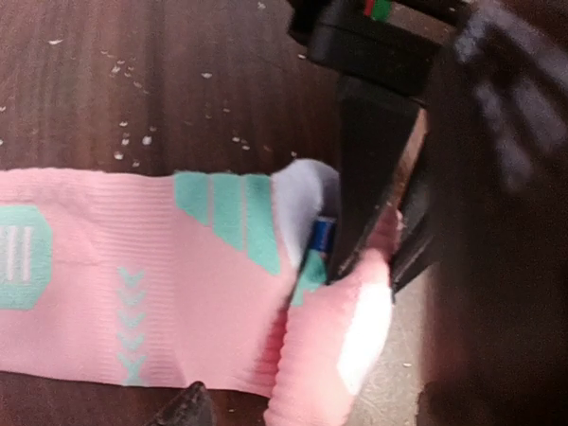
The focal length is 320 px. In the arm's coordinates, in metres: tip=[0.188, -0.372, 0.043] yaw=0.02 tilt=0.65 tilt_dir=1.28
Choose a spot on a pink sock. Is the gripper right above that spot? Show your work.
Pink sock: at (146, 281)
Spot straight below the gripper: (311, 397)
Offset right in the image ~ -0.063 m
Offset up in the image ~ 0.038 m
Image right, in the arm's axes = (cos(yaw), sin(yaw)) = (cos(0.02), sin(0.02)) = (1.000, 0.020)
Image up, in the arm's axes = (-sin(yaw), cos(yaw)) = (-0.020, 1.000)
Move = offset right * image right + offset up * image up = -0.063 * (1.000, 0.020) + 0.038 * (-0.020, 1.000) = (-0.064, 0.037) m
New position = tip + move = (0.188, -0.372) + (-0.064, 0.037) = (0.124, -0.335) m
Distance to move = sqrt((-0.064)**2 + 0.037**2) = 0.074 m
Lined up (within 0.02 m)? 0.074 >= 0.02, so no
